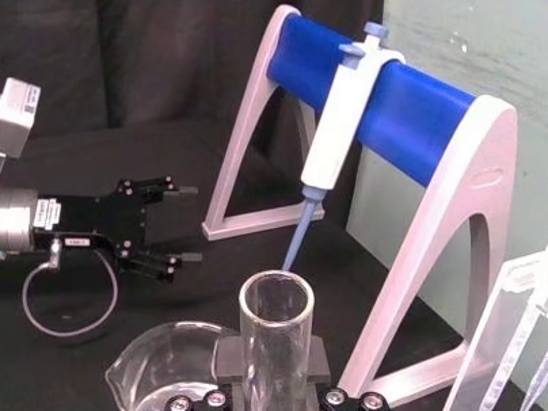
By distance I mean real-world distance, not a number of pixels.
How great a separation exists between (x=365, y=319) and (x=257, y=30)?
0.551 meters

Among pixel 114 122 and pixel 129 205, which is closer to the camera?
pixel 129 205

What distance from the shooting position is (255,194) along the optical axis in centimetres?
75.9

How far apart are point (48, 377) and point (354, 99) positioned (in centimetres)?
35.2

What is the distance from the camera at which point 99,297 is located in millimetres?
544

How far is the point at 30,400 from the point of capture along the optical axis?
435 mm

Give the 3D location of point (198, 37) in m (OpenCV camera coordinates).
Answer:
(-0.126, -0.281, 0.875)

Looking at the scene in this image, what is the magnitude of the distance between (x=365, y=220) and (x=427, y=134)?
788mm

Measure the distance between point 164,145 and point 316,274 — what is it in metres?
0.372

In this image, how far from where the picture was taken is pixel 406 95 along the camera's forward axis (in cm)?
40.7

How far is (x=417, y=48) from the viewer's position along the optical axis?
920 millimetres

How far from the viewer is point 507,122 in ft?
1.147

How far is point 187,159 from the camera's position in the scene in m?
0.826

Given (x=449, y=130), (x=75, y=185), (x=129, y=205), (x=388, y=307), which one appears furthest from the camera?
(x=75, y=185)

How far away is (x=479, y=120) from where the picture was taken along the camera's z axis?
34.6 centimetres

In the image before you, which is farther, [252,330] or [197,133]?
[197,133]

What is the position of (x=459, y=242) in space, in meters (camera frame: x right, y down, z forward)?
(0.317, 0.062, 0.950)

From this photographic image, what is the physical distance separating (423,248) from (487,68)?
20.98 inches

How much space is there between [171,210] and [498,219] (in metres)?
0.419

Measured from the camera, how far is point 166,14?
2.731 feet

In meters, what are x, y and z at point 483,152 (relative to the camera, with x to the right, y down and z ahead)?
(0.134, -0.034, 0.354)

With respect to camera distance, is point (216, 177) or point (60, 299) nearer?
point (60, 299)

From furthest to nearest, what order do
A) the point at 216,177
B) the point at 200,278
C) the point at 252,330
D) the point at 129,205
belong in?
the point at 216,177
the point at 200,278
the point at 129,205
the point at 252,330
